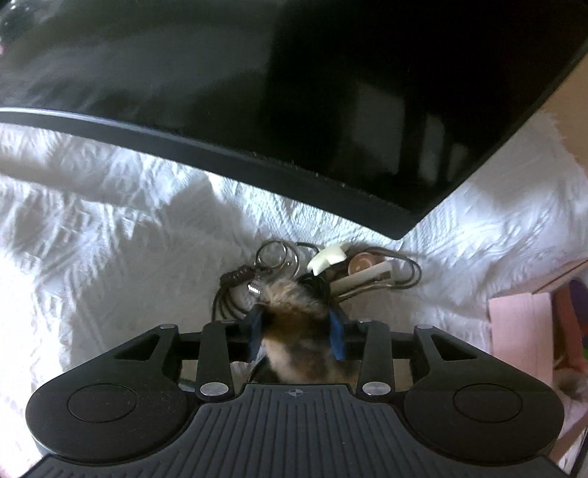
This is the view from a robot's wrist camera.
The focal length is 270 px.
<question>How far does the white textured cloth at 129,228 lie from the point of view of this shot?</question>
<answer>5.1 inches</answer>
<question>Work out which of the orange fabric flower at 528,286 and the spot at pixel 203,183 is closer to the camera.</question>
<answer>not in view</answer>
